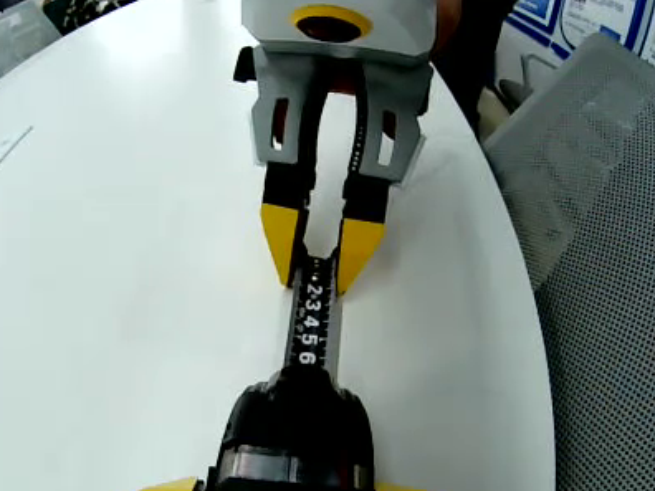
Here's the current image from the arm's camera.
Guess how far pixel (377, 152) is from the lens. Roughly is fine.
7 in
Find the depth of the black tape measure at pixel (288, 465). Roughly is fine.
3 in
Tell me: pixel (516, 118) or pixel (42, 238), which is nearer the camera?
pixel (42, 238)
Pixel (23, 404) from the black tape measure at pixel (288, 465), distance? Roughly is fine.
8 in
